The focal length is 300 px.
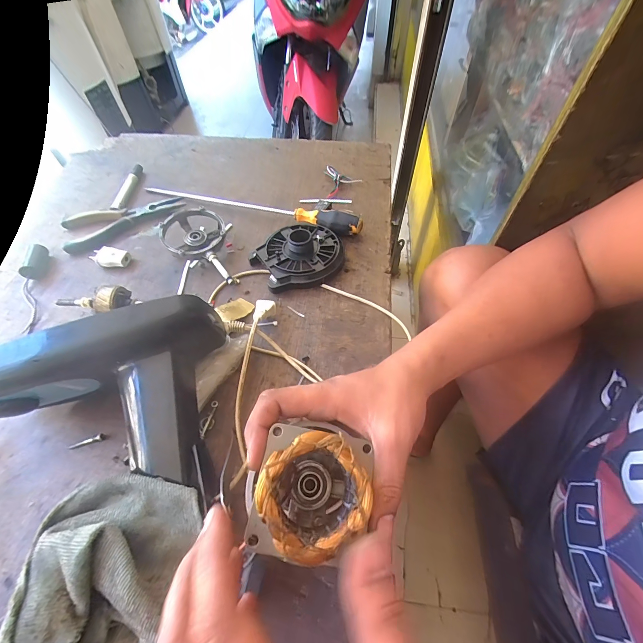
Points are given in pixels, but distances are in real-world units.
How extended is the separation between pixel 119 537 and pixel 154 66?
9.340 ft

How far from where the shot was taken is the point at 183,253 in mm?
427

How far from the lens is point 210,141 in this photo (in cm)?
67.5

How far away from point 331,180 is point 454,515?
759 millimetres

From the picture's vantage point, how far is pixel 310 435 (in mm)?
203

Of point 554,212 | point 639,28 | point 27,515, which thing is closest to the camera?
point 639,28

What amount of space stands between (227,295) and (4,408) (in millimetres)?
239

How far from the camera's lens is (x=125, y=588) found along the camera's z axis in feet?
0.66

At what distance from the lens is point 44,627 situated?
192 millimetres

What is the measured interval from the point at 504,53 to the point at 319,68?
1.46 metres

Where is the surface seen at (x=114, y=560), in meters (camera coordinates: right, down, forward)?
(-0.140, 0.162, 0.207)

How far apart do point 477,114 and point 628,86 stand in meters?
0.63

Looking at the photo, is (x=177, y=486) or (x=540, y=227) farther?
(x=540, y=227)

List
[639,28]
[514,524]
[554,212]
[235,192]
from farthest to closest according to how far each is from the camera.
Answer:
[235,192]
[514,524]
[554,212]
[639,28]

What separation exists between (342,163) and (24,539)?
682 millimetres

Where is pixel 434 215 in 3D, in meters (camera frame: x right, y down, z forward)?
(0.289, -0.270, 0.779)

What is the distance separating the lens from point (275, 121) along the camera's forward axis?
1559mm

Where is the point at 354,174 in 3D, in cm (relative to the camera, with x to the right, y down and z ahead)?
(6.2, -27.7, 57.3)

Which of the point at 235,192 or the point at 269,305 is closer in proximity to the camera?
the point at 269,305

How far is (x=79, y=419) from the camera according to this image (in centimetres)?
32.3

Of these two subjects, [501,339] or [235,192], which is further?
[235,192]

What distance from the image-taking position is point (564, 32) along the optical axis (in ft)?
1.04

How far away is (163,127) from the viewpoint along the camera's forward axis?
2107 mm
